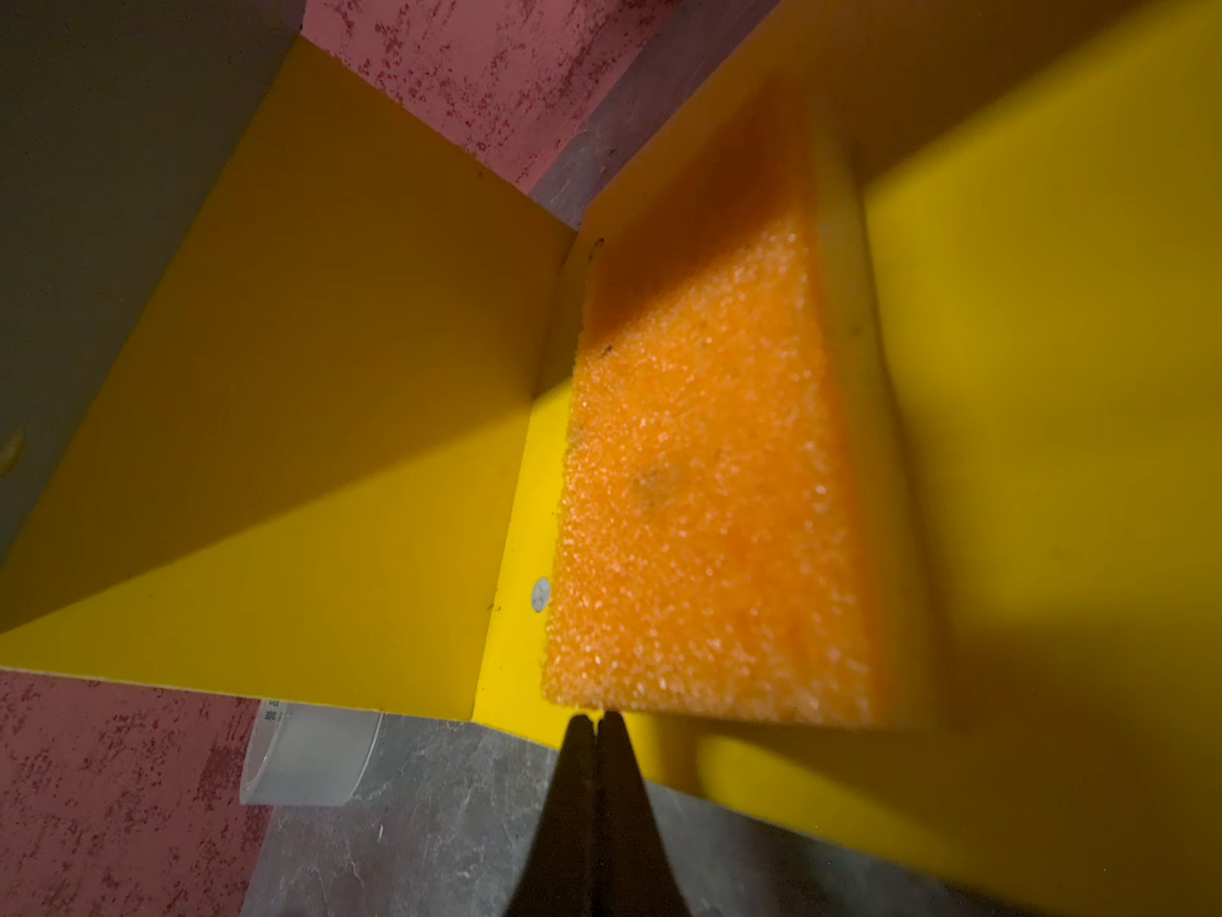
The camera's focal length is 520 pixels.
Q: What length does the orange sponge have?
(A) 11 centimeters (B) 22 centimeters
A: A
